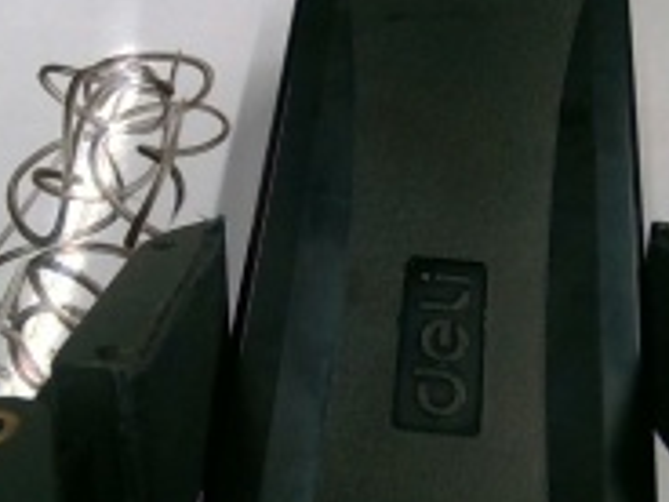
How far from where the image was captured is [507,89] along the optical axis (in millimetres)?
95

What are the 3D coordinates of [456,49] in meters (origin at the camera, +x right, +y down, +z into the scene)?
(0.015, -0.025, 0.098)

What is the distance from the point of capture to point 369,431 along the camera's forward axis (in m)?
0.078

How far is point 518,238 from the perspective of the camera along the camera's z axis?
0.087m

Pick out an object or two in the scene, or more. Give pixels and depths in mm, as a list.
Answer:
- black eraser (441, 321): 83 mm

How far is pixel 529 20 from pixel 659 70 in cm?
6.4

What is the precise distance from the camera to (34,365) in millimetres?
121

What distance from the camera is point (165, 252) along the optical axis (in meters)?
0.087

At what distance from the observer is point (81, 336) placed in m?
0.070

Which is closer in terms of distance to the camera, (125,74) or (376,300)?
(376,300)

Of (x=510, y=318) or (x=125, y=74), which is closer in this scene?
(x=510, y=318)

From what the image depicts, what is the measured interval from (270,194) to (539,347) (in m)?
0.034

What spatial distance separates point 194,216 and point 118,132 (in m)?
0.022

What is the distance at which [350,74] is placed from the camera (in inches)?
3.83

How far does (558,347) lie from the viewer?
0.081m

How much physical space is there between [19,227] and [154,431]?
76 mm

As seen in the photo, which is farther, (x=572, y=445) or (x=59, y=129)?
(x=59, y=129)

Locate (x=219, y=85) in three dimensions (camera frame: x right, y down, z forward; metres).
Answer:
(-0.020, -0.030, 0.143)
